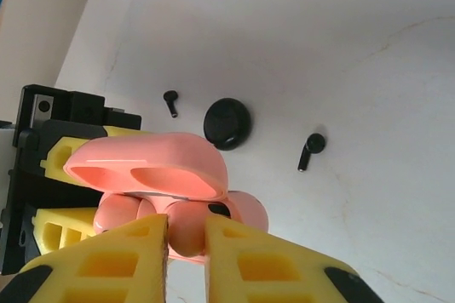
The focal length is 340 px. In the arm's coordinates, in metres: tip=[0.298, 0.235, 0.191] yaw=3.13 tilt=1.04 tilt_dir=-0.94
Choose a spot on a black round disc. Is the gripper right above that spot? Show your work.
Black round disc: pixel (228, 121)
Going straight down, the gripper lands at: (189, 230)
Gap right in the image ~ -0.109 m, ignoring height (the point only appears right of the landing spot because of the viewpoint)
Gap up in the image ~ 0.084 m
Image right, in the arm's axes = (cos(yaw), sin(yaw)) = (cos(3.13), sin(3.13)) = (-1.000, 0.012)
Image up, in the arm's axes = (-sin(yaw), cos(yaw)) = (-0.012, -1.000)
Move = gap right * image right + gap up * image up = -0.109 * (-1.000, 0.012) + 0.084 * (-0.012, -1.000) = (0.108, -0.085) m
Target = tip + move = (0.298, 0.235) + (0.108, -0.085) = (0.406, 0.150) m
Length of the move = sqrt(0.108**2 + (-0.085)**2) = 0.137 m
Lined up (within 0.02 m)? 0.137 >= 0.02, so no
